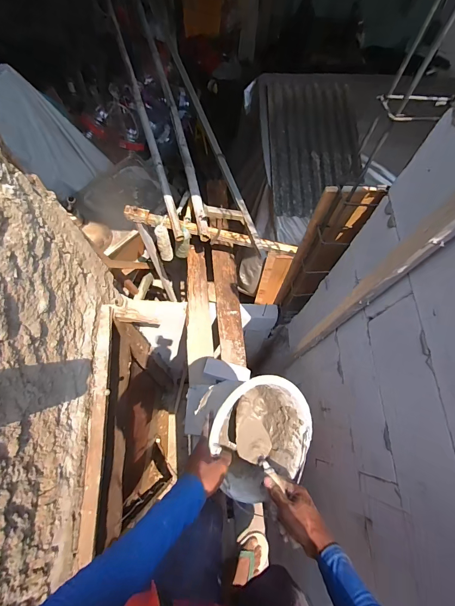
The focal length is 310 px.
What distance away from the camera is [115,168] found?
217.7cm

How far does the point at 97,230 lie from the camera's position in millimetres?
1855

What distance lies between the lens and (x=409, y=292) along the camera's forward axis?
2.045 feet

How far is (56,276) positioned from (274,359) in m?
1.132

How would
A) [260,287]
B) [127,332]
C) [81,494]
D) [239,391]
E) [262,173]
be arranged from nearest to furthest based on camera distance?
[239,391], [81,494], [127,332], [262,173], [260,287]

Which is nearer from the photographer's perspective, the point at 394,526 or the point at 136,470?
the point at 394,526

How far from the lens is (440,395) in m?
0.539

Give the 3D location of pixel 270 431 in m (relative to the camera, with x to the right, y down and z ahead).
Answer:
(0.103, 0.310, 0.752)

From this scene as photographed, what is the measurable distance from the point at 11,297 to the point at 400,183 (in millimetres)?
877

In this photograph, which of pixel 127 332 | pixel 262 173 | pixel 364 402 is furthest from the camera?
pixel 262 173

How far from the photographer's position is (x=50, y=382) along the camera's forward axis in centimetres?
86.5

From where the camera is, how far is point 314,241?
1.008m

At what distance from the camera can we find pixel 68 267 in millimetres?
986

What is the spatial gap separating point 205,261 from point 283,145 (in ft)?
3.715

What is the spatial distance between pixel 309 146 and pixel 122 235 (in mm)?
1427

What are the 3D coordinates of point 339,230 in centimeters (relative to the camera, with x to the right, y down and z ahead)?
(36.4, -23.4, 102.4)

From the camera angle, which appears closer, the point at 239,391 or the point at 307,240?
the point at 239,391

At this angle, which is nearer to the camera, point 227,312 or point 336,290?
point 336,290

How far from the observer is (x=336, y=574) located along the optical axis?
455 mm

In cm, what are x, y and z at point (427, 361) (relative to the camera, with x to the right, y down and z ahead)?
(36.2, 10.6, 56.5)

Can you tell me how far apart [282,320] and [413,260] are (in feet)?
3.610

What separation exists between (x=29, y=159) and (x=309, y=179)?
5.296 ft

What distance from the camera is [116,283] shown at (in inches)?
79.62
